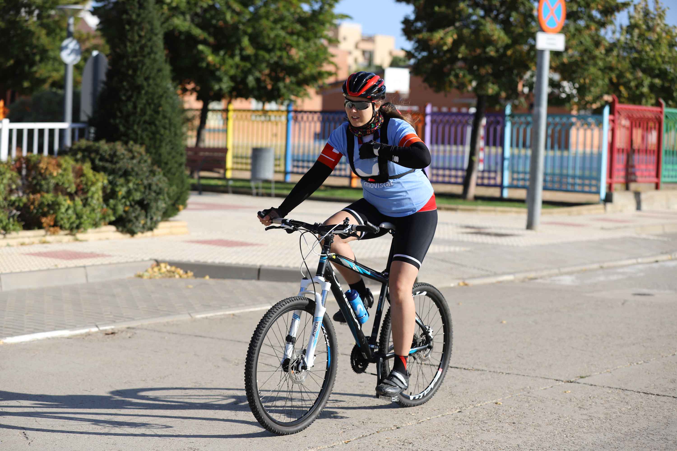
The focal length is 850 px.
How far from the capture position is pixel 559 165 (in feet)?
63.4

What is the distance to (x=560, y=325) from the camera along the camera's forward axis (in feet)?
23.6

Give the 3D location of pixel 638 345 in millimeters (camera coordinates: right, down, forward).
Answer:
(2265, 908, 6422)

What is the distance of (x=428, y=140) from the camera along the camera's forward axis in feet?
67.9

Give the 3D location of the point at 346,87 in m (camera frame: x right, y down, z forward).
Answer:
(0.04, -0.71, 4.37)

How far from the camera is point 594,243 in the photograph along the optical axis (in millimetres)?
12547

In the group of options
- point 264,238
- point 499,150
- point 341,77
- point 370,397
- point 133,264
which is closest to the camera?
point 370,397

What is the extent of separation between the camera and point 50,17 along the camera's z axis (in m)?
32.5

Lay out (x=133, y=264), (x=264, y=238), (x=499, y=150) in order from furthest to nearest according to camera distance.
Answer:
1. (x=499, y=150)
2. (x=264, y=238)
3. (x=133, y=264)

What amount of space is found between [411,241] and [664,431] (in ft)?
5.32

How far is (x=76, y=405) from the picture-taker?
4754mm

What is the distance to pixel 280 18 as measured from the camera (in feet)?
75.0

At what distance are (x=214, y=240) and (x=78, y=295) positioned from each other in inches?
137

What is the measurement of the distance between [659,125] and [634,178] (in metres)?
1.59

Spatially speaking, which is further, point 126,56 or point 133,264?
point 126,56

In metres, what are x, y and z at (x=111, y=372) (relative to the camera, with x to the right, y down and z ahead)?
(-1.46, 0.95, 5.48)

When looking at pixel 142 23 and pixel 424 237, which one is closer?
pixel 424 237

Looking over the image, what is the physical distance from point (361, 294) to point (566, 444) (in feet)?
4.29

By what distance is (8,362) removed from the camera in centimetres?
565

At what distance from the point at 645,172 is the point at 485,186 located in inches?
145

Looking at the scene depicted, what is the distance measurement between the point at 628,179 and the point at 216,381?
1596 cm

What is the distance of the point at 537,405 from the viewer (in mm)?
4887

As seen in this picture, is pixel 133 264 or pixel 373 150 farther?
pixel 133 264
